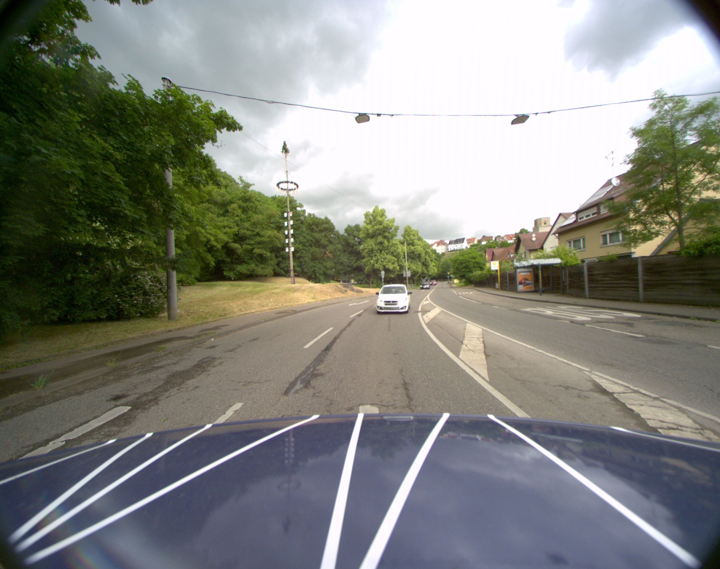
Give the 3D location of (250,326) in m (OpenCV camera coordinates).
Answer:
(-4.36, 1.55, 9.96)

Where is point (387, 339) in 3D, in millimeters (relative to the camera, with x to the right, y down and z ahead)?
(787, 1562, 7568)

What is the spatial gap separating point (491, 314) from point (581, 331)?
4.36 m

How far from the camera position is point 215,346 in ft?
23.7

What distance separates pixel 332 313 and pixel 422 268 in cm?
5632

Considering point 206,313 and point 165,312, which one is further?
point 206,313

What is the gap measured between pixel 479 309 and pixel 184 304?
56.4ft

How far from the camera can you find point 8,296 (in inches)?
217

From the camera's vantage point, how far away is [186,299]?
16.9 metres

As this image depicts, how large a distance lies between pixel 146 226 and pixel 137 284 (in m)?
4.90

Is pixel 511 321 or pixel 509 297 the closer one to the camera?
pixel 511 321

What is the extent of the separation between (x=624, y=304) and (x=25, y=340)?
21.8 m

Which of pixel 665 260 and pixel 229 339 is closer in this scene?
pixel 229 339

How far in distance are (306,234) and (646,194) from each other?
146 ft

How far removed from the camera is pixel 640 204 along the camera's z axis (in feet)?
37.9

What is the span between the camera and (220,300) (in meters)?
17.0

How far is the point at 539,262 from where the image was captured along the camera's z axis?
19.3 m

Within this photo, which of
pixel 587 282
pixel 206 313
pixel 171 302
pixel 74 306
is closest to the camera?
pixel 74 306

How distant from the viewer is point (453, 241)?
3698 cm

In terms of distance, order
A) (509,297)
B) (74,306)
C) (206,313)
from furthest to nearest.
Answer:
1. (509,297)
2. (206,313)
3. (74,306)

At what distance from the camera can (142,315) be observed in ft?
33.6

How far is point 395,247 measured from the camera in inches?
1727

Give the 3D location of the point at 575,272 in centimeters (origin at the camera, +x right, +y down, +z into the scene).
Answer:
(1364, -97, 1612)
